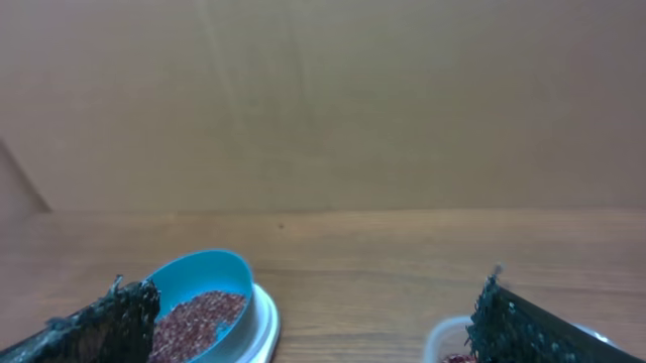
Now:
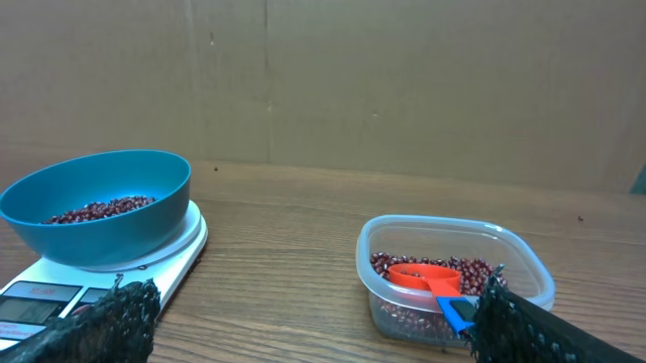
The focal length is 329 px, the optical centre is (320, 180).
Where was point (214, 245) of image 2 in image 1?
[287, 332]
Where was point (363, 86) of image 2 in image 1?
[416, 128]
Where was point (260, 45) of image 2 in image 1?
[302, 105]
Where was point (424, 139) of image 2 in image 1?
[494, 172]
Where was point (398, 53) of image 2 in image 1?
[450, 90]
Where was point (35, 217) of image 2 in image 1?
hidden
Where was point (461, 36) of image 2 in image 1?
[526, 59]
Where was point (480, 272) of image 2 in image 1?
out of view
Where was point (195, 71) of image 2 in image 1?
[245, 137]
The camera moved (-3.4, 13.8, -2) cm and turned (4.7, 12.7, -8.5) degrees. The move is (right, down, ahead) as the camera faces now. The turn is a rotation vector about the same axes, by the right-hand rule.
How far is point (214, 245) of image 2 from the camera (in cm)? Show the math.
In image 1: (287, 332)
Lens distortion: small
With the camera's turn undone = (287, 332) rotated by (-4.7, -12.7, 8.5) degrees = (180, 363)
Parallax in y = 363 - 245 = 118 px
Pixels from centre = 363 - 180 = 183 px
Depth = (focal length * move down - pixels from centre * move ahead) / parallax = (329 * 13.8 - 183 * (-2)) / 118 = (4540.2 - (-366)) / 118 = 4906.2 / 118 = 41.6 cm
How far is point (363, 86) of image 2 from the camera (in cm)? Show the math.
In image 1: (416, 128)
Lens distortion: small
With the camera's turn undone = (416, 128) rotated by (-4.7, -12.7, 8.5) degrees = (345, 166)
Parallax in y = 166 - 86 = 80 px
Pixels from centre = 166 - 180 = -14 px
Depth = (focal length * move down - pixels from centre * move ahead) / parallax = (329 * 13.8 - (-14) * (-2)) / 80 = (4540.2 - 28) / 80 = 4512.2 / 80 = 56.4 cm
